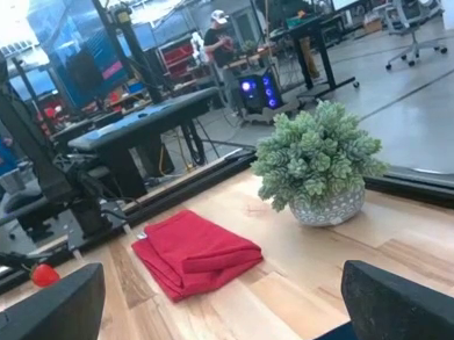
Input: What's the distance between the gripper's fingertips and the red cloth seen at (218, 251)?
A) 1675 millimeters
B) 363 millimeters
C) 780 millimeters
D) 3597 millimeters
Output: B
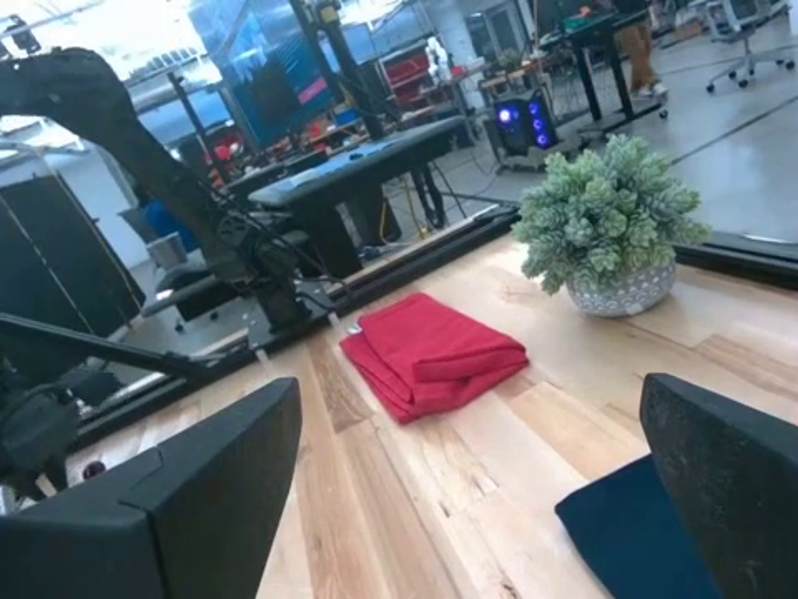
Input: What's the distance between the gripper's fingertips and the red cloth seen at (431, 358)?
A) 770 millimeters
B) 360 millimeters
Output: B
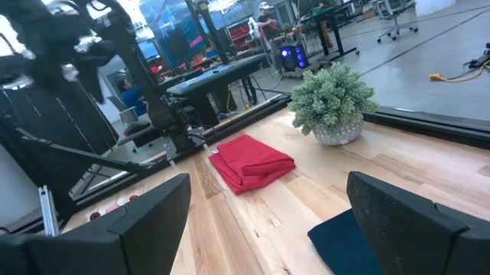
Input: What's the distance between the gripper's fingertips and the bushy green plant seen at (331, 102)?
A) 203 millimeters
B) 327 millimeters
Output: B
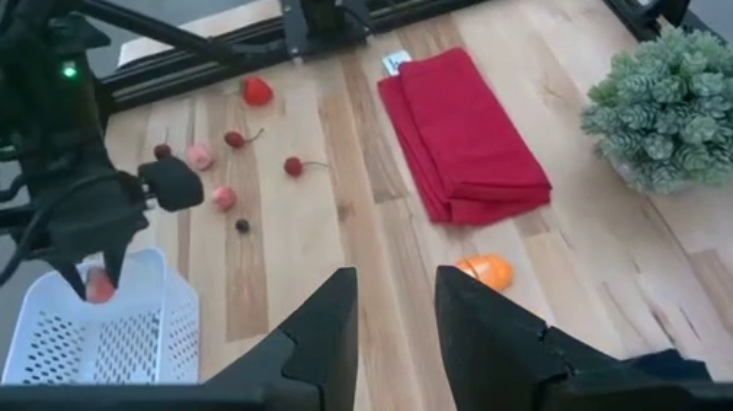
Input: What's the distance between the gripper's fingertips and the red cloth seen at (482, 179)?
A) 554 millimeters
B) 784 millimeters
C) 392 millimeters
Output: C
